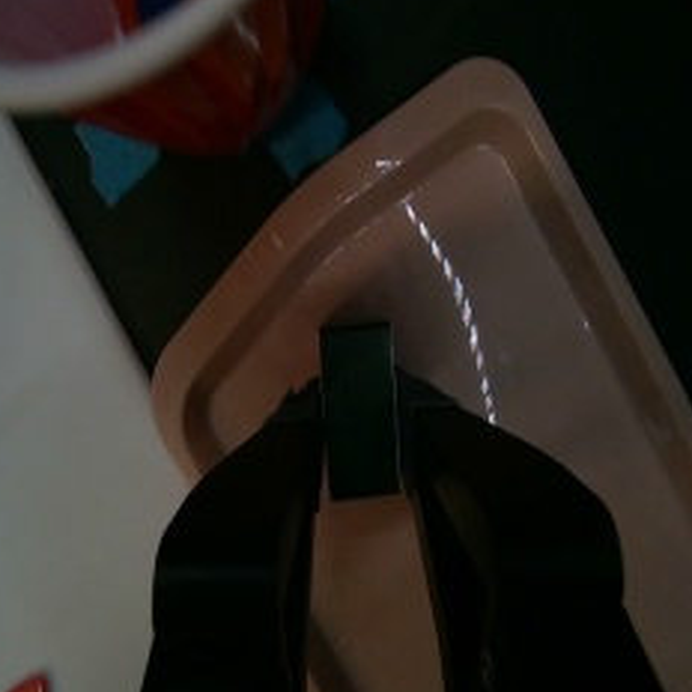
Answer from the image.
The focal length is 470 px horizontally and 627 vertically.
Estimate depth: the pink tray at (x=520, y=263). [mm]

It's 148 mm away.

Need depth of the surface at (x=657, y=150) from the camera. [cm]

I'd say 15 cm.

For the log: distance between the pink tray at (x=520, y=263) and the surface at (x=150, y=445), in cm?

Best guess: 13 cm.

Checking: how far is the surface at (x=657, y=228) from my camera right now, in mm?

The depth is 150 mm.

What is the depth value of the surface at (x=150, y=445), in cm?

I'd say 15 cm.

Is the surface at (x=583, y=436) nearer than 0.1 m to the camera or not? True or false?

false

